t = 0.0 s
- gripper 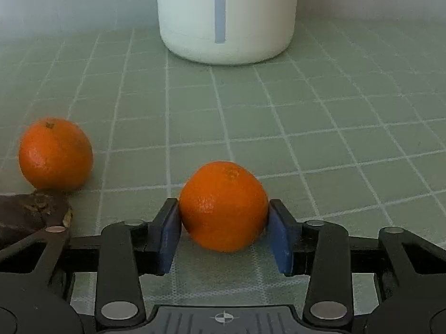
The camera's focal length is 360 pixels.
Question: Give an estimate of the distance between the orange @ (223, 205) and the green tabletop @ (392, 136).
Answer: ~15.0cm

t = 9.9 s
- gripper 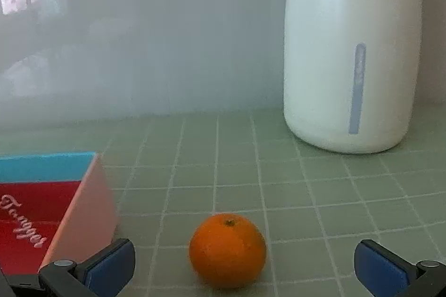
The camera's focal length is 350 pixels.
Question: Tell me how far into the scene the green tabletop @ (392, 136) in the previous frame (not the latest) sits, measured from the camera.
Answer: ~22.4cm

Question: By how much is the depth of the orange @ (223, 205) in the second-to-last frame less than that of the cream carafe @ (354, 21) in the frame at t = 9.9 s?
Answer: 12.4cm

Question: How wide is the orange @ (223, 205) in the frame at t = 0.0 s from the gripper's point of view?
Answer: ~3.6cm

